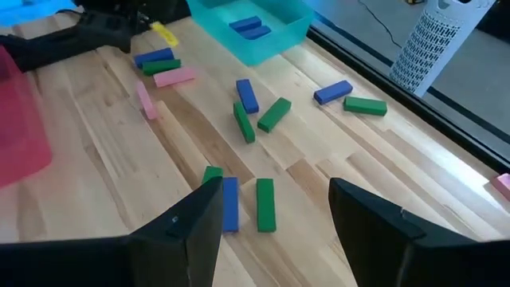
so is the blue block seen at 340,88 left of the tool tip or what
No
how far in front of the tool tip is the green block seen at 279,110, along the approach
Approx. 35.3 centimeters
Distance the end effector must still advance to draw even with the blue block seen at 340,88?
Approx. 40.3 centimeters
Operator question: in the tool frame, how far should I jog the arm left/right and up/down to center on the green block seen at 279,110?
Right: 2.2 centimeters / down: 5.0 centimeters
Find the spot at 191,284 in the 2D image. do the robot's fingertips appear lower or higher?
Higher
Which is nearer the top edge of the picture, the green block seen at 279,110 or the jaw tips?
The green block seen at 279,110
